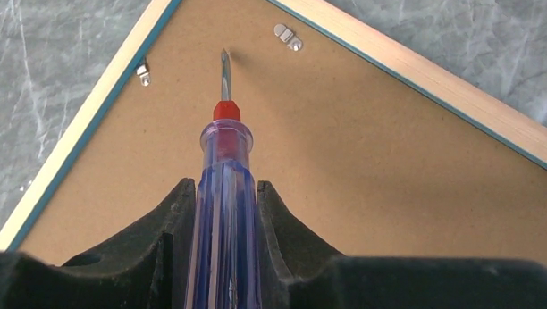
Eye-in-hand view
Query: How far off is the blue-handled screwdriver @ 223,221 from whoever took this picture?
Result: Estimated at 0.128m.
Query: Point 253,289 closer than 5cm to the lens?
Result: No
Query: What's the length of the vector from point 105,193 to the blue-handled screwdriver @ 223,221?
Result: Looks like 0.194m.
